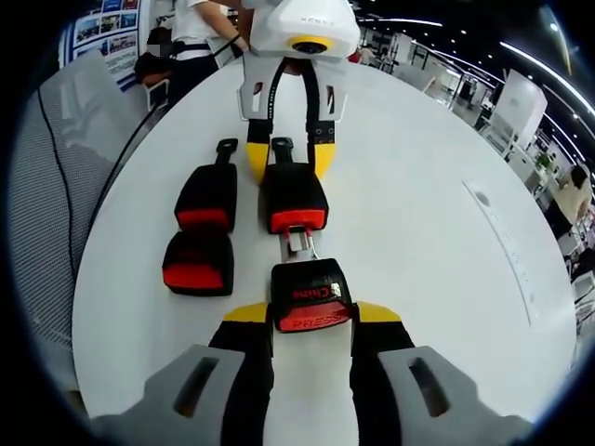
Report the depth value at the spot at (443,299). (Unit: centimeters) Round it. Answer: around 15cm
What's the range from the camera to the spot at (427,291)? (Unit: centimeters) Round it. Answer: around 15cm
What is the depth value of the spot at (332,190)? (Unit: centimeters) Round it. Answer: around 22cm
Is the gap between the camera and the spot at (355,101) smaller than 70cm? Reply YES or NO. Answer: YES
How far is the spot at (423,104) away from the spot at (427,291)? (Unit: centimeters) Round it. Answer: around 79cm
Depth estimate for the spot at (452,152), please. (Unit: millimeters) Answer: around 366mm
